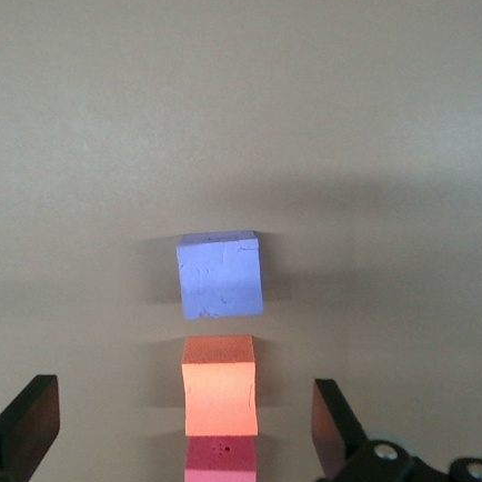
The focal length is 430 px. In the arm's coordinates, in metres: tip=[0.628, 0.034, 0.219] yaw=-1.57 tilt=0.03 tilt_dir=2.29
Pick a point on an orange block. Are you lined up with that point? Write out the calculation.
Orange block: pixel (218, 362)
Spot straight below the gripper: (205, 297)
Error right in the picture ≈ 0.009 m
Error up in the picture ≈ -0.056 m
Picture right, in the arm's axes = (cos(yaw), sin(yaw)) = (cos(-1.57), sin(-1.57)) = (0.001, -1.000)
Picture up, in the arm's axes = (-sin(yaw), cos(yaw)) = (1.000, 0.001)
Move = error right * picture right + error up * picture up = 0.009 * (0.001, -1.000) + (-0.056) * (1.000, 0.001) = (-0.056, -0.009) m
Target = tip + move = (0.628, 0.034) + (-0.056, -0.009) = (0.572, 0.025) m
Distance to move = sqrt((-0.056)^2 + (-0.009)^2) = 0.057 m
Lined up (within 0.02 m)? 0.057 >= 0.02, so no
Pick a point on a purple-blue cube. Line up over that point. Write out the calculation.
Purple-blue cube: pixel (218, 262)
Spot straight below the gripper: (205, 297)
Error right in the picture ≈ 0.010 m
Error up in the picture ≈ 0.027 m
Picture right, in the arm's axes = (cos(yaw), sin(yaw)) = (cos(-1.57), sin(-1.57)) = (0.001, -1.000)
Picture up, in the arm's axes = (-sin(yaw), cos(yaw)) = (1.000, 0.001)
Move = error right * picture right + error up * picture up = 0.010 * (0.001, -1.000) + 0.027 * (1.000, 0.001) = (0.027, -0.010) m
Target = tip + move = (0.628, 0.034) + (0.027, -0.010) = (0.655, 0.024) m
Distance to move = sqrt(0.027^2 + (-0.010)^2) = 0.029 m
Lined up before the move (within 0.02 m)? 0.029 >= 0.02, so no
